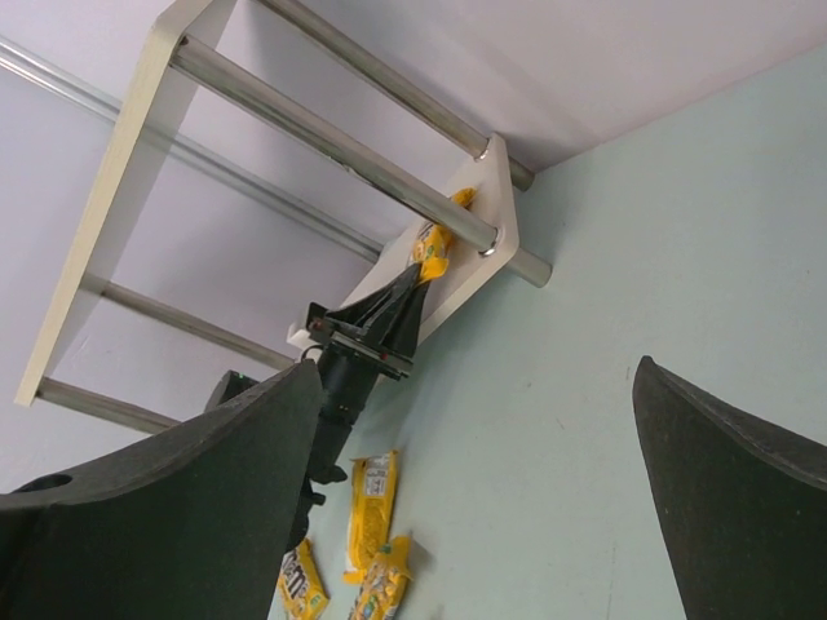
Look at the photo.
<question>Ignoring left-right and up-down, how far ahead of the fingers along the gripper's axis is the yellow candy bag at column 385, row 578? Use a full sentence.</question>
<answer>Moving straight along its axis, the tool tip reaches the level of the yellow candy bag at column 385, row 578 after 0.035 meters.</answer>
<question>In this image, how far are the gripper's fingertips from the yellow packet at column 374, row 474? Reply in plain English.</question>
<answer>Distance from the fingertips to the yellow packet at column 374, row 474: 0.448 meters.</answer>
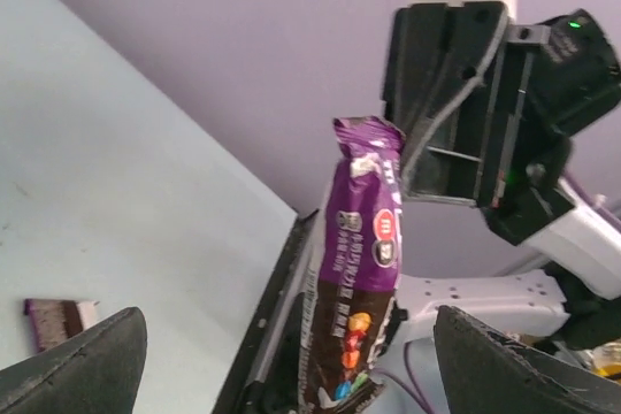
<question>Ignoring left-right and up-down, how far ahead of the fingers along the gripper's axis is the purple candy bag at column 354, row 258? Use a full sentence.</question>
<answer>Moving straight along its axis, the tool tip reaches the level of the purple candy bag after 0.029 meters.</answer>
